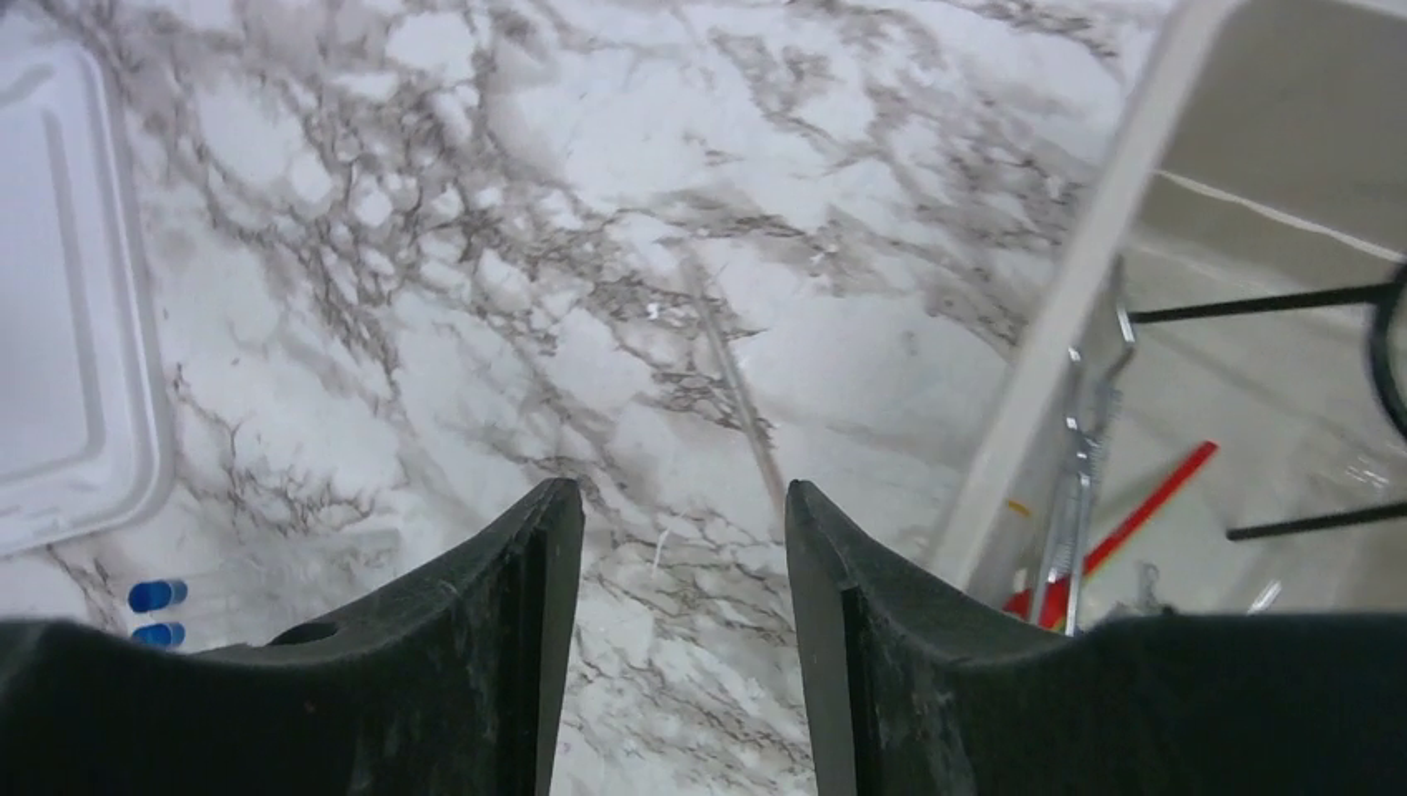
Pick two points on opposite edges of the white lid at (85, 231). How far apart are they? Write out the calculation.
Real span: about 28.1 cm
Opposite edges: (85, 52), (85, 531)
Apparent span = 531 - 52 = 479 px
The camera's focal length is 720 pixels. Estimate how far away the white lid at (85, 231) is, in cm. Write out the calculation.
Distance from the camera = focal length * real span / apparent span = 720 * 28.1 / 479 = 42.2 cm
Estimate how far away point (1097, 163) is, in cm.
34.4
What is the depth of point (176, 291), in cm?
41.2
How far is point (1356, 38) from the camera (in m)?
0.207
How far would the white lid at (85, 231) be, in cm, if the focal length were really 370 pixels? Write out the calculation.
Distance from the camera = focal length * real span / apparent span = 370 * 28.1 / 479 = 21.7 cm
